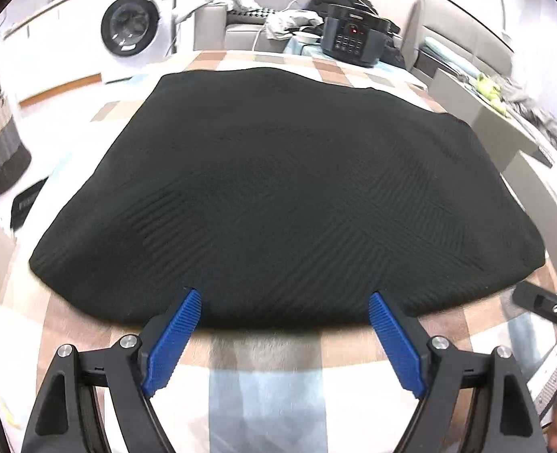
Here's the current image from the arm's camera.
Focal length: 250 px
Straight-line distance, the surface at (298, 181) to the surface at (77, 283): 19.1 cm.
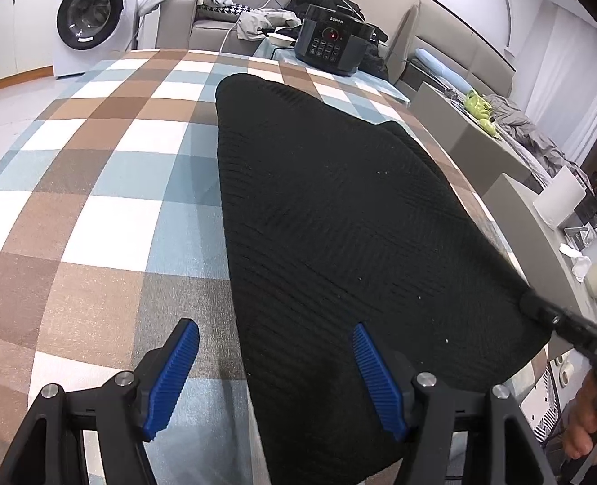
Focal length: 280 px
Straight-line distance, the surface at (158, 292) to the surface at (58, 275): 7.6 cm.
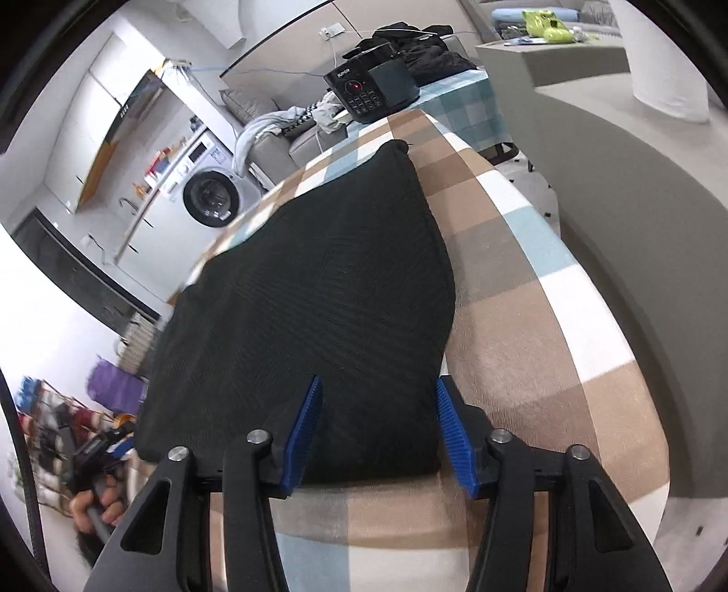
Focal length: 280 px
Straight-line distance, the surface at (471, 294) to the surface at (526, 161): 103.4 cm.
